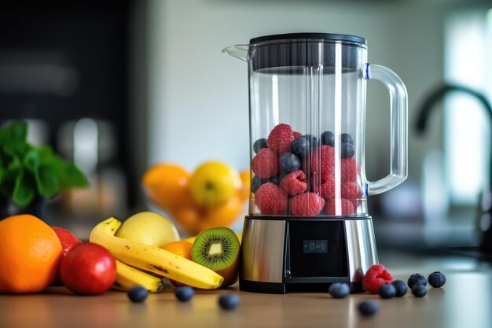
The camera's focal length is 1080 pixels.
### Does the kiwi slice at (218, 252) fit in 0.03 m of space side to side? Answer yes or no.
no

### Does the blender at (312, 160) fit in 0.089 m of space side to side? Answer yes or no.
no

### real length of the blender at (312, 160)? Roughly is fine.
0.3 m

